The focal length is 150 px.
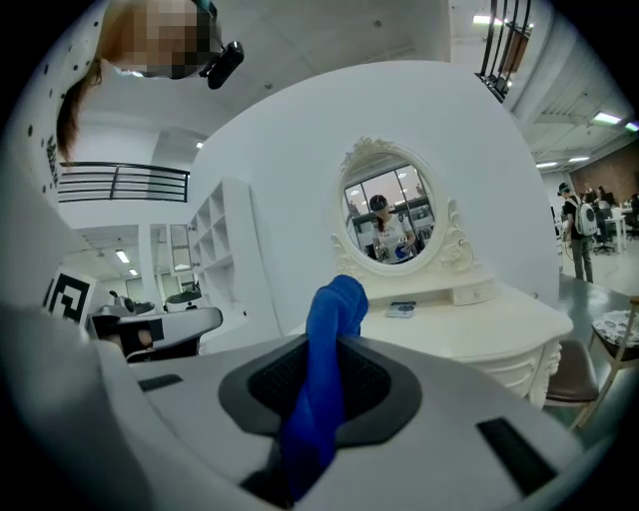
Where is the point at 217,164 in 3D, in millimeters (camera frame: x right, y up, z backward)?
(-1365, 1239, -1540)

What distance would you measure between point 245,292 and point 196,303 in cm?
127.0

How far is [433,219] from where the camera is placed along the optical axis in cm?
58.2

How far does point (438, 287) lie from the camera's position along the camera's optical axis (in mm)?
483

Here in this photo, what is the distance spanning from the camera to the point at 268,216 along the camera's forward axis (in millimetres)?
1086

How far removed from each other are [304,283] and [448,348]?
32.59 inches

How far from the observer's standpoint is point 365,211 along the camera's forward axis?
0.745 m

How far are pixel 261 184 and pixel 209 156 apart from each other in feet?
5.399

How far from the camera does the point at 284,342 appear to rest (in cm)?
8.8

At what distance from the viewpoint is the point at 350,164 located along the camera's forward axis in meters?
0.699

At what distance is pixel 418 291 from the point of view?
1.729ft

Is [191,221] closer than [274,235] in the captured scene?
No

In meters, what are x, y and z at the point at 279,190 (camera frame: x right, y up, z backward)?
(-0.309, 0.497, -1.007)

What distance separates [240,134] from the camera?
1256 millimetres

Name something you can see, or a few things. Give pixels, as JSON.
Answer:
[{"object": "cloth", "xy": [321, 400]}]

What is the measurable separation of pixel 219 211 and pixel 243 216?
28.8 centimetres

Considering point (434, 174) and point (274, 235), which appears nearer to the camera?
point (434, 174)

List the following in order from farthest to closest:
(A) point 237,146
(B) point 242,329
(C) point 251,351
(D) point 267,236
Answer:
(A) point 237,146, (D) point 267,236, (B) point 242,329, (C) point 251,351
